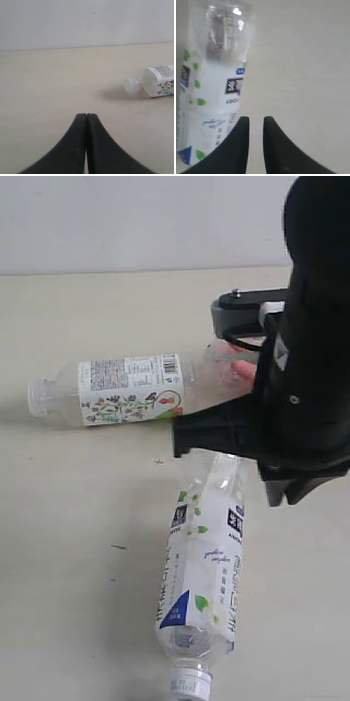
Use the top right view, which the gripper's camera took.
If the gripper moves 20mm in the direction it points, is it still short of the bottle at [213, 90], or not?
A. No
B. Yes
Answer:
B
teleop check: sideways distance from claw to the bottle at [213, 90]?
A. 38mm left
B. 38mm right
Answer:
A
